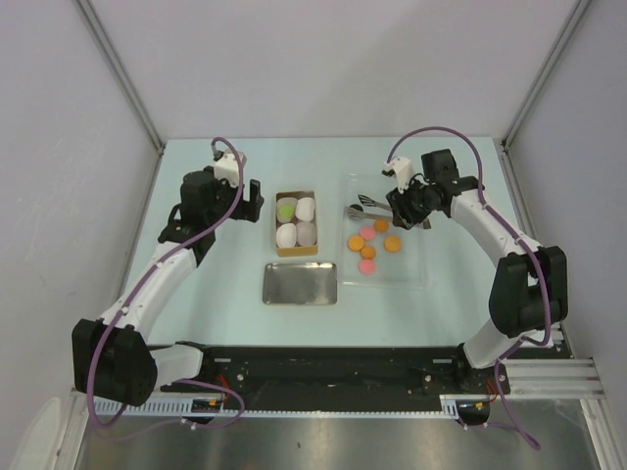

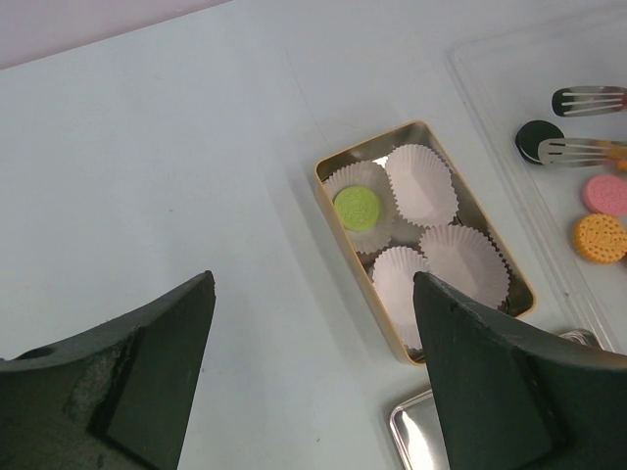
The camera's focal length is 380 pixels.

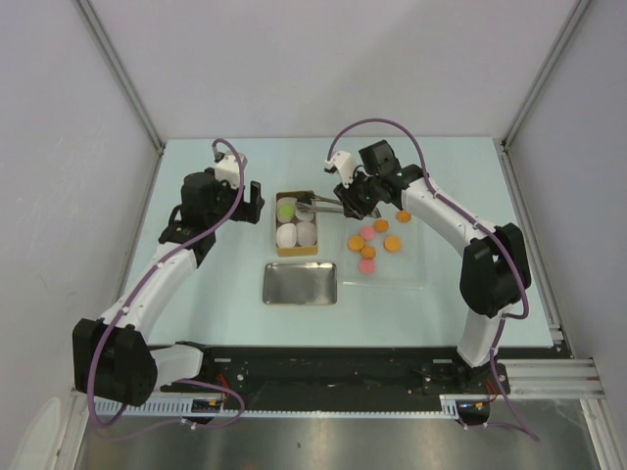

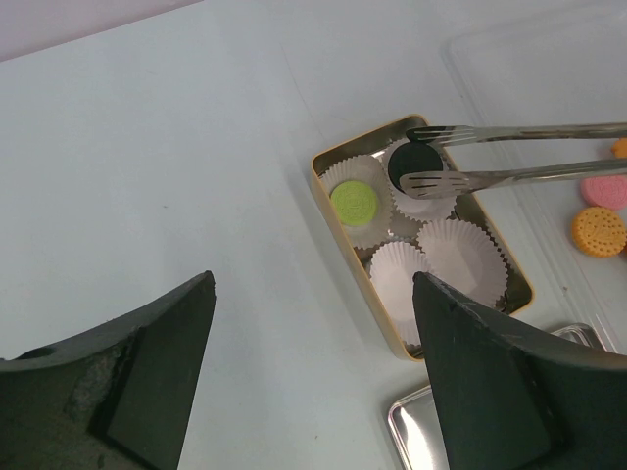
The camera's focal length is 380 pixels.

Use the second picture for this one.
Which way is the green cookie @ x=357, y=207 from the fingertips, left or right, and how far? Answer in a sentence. It comes to 4 cm to the right.
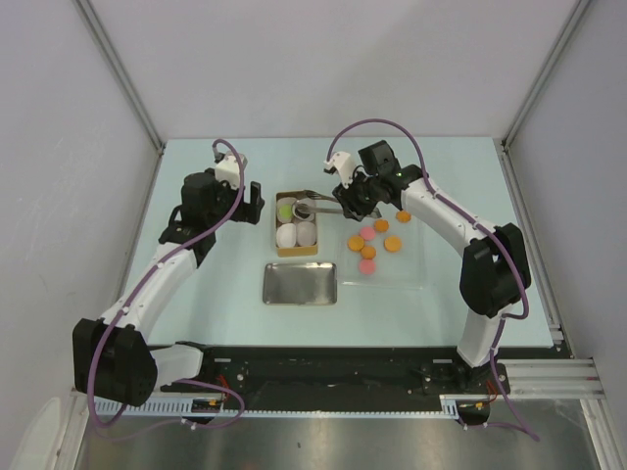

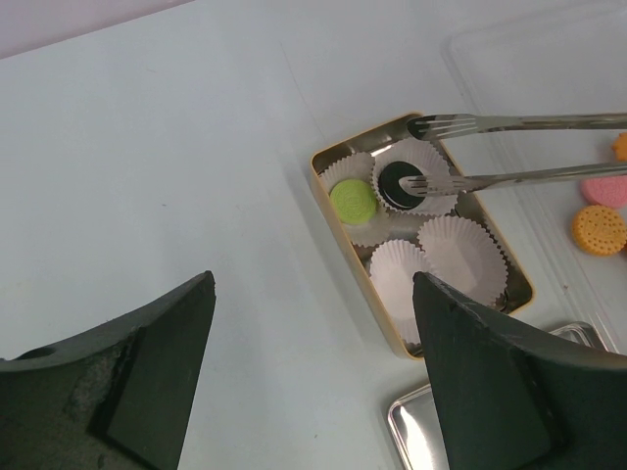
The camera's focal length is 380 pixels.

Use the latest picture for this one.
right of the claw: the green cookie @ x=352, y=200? yes
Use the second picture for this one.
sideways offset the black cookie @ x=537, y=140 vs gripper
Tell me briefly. Probably 23 cm to the right.
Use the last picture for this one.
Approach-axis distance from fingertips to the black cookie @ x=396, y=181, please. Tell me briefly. Something like 18 cm.
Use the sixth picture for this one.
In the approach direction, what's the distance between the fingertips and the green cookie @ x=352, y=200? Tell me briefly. About 17 cm, forward only.
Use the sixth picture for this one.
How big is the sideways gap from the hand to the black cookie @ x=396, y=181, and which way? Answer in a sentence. My estimate is 8 cm to the right.
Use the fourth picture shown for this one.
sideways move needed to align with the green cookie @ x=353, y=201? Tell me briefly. Looks like 4 cm to the right.
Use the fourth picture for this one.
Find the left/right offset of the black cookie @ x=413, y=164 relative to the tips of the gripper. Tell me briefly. Around 9 cm to the right.
